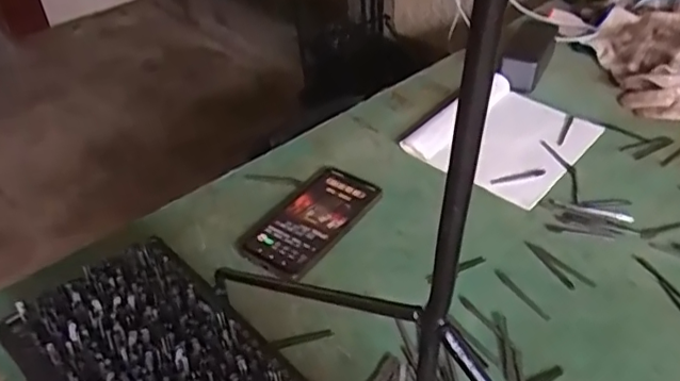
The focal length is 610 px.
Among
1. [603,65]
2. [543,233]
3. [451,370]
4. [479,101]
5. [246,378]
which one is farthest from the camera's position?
[603,65]

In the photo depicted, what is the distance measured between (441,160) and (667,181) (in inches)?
10.09

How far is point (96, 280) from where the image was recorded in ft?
1.592

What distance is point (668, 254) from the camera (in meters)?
0.612

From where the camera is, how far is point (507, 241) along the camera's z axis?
0.628 m

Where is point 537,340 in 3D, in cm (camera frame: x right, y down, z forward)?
(17.3, 13.1, 53.6)

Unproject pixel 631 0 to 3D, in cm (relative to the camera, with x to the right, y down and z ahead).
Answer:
(45.7, -29.8, 96.1)

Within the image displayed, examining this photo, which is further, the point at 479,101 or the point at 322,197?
the point at 322,197

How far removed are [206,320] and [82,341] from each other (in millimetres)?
90

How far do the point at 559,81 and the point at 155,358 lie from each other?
67.8cm

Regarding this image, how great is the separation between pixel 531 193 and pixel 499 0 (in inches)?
21.05

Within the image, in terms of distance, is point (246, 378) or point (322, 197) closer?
point (246, 378)

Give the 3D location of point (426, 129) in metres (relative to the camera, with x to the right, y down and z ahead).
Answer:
(0.107, -0.075, 0.753)

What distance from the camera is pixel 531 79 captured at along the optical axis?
2.708ft

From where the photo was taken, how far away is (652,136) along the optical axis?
765mm

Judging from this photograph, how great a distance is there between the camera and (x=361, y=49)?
4.613 feet

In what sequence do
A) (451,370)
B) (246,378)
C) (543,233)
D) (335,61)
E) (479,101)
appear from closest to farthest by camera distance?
(479,101) < (246,378) < (451,370) < (543,233) < (335,61)

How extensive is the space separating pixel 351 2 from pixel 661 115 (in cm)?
94.0

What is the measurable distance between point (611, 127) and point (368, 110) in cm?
31.0

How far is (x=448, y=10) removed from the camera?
1428 mm

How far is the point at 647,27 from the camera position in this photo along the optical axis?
2.886 feet

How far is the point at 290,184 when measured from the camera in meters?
0.718

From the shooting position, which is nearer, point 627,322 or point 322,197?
point 627,322
